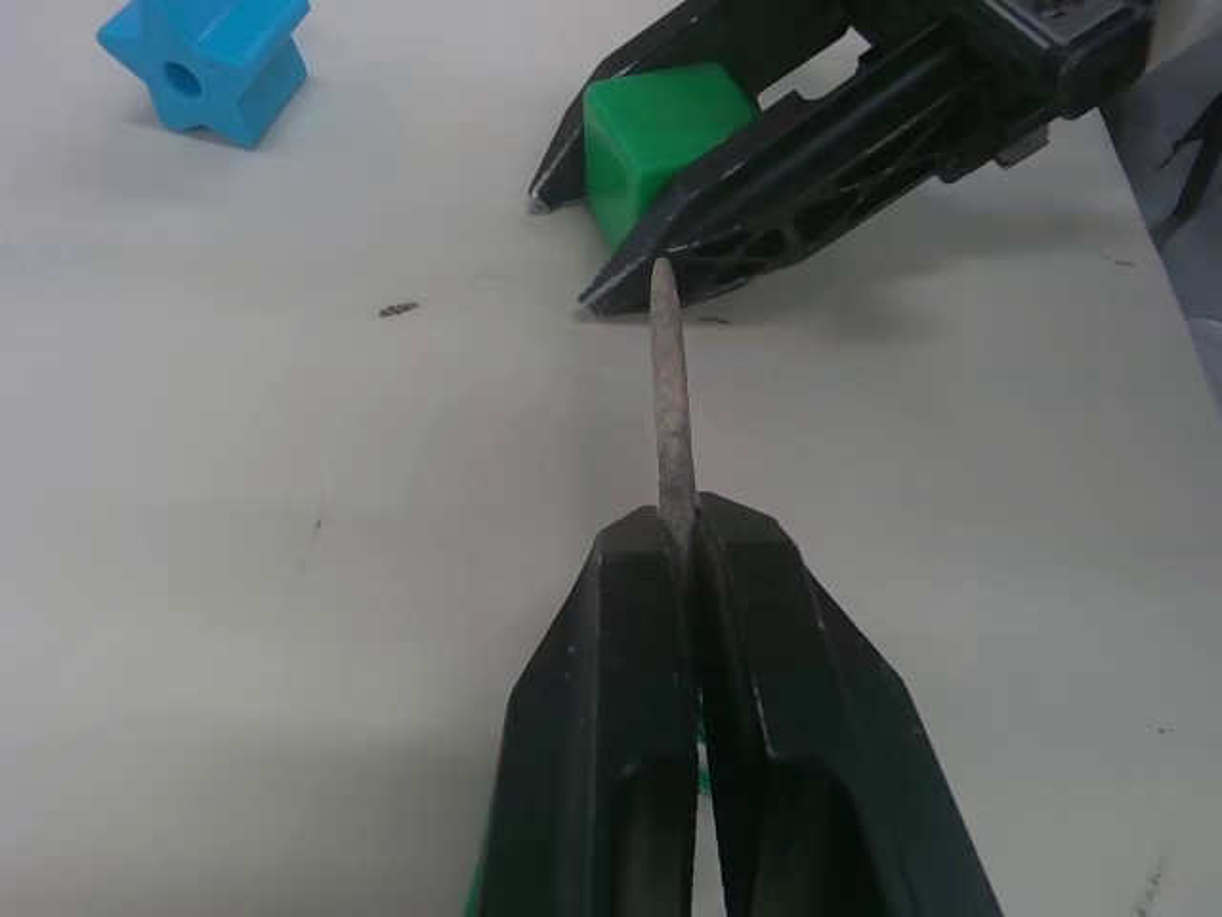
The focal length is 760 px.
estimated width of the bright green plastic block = 3.4 cm
